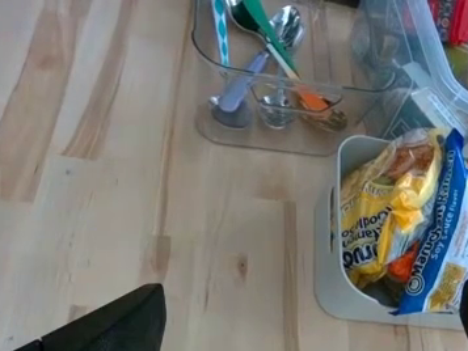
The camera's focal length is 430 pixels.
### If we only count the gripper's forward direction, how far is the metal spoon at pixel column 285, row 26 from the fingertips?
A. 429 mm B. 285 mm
A.

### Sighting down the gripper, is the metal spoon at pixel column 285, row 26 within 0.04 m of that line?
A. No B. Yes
A.

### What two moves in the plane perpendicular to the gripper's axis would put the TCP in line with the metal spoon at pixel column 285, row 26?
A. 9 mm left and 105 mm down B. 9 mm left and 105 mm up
B.

